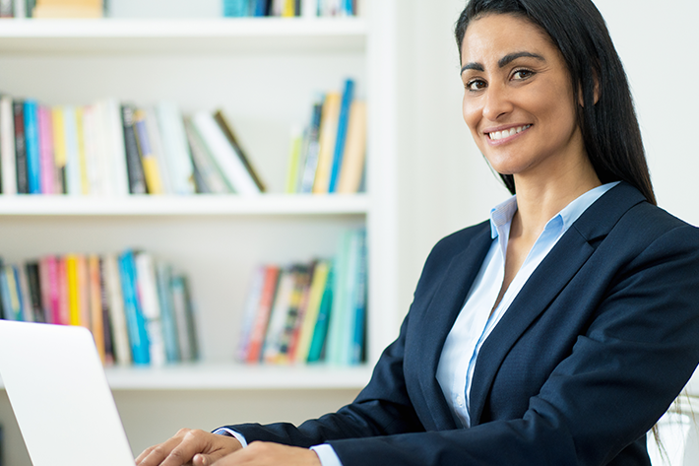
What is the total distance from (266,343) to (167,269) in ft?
1.18

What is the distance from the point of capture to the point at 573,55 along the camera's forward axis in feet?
4.37

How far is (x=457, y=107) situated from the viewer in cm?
246

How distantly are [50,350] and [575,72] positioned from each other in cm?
90

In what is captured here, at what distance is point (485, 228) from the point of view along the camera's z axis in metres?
1.57

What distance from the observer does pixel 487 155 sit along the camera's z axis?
148 centimetres

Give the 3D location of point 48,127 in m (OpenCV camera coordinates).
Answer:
(-0.85, -0.30, 2.37)

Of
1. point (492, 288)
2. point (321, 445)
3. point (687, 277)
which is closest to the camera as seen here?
point (321, 445)

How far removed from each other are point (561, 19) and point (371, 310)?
113 centimetres

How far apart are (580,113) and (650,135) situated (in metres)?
1.06

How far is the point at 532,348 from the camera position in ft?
3.97

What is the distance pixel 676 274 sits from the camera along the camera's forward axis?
1136mm

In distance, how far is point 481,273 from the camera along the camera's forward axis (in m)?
1.50

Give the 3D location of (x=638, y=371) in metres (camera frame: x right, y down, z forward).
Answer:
(0.37, 0.18, 1.07)

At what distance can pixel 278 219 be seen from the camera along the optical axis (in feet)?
8.33

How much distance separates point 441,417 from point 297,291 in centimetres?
109

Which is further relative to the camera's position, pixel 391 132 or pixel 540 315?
pixel 391 132

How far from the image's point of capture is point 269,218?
2538 millimetres

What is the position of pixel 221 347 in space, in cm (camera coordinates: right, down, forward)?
(-39, 35, 251)

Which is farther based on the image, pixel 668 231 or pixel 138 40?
pixel 138 40

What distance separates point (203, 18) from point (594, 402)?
188 centimetres

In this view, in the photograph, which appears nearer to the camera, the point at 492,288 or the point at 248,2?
the point at 492,288

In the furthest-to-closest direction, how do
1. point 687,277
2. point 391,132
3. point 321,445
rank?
point 391,132 → point 687,277 → point 321,445
